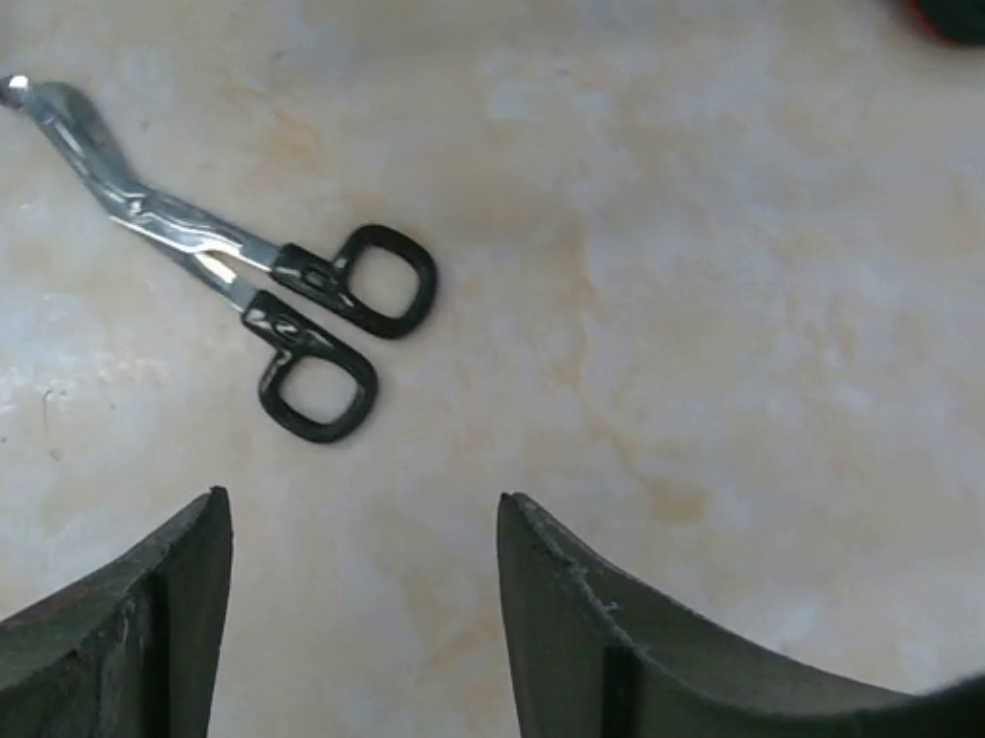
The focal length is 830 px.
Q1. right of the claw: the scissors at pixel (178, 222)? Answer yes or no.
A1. No

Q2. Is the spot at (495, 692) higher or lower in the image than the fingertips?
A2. Lower

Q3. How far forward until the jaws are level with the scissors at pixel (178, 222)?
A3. 12 centimeters

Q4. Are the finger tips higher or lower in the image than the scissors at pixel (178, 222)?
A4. Lower

